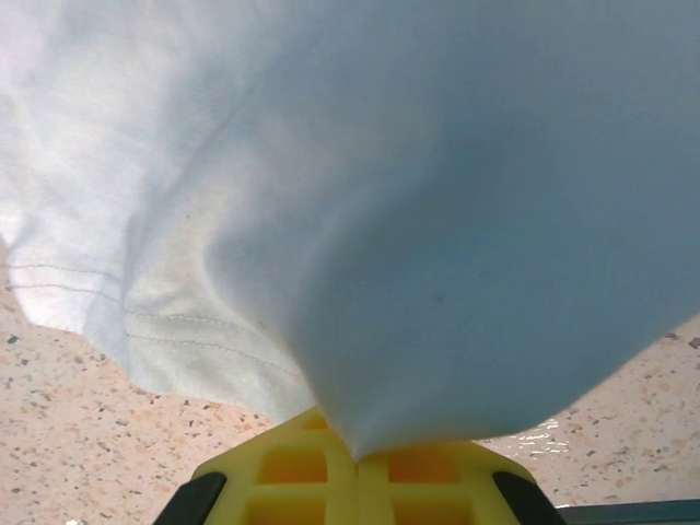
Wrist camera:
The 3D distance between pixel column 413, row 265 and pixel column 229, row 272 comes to 2 inches.
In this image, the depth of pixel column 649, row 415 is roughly 4 inches.
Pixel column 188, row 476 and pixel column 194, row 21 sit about 6 inches from each other.
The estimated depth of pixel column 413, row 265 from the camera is 4 inches.
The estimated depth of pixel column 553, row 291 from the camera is 4 inches.
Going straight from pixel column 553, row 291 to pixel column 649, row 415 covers 2 inches.
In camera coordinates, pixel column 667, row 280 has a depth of 4 inches.
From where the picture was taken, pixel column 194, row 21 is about 4 inches away.
